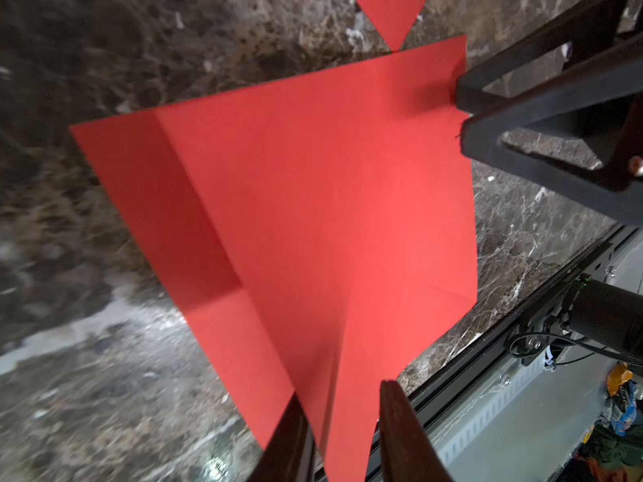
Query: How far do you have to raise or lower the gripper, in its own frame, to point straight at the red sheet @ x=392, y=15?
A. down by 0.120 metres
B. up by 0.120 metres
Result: B
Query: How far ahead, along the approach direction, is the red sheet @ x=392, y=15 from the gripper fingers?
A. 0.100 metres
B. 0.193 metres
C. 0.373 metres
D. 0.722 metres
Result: A
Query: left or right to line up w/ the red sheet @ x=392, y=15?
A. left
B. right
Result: B
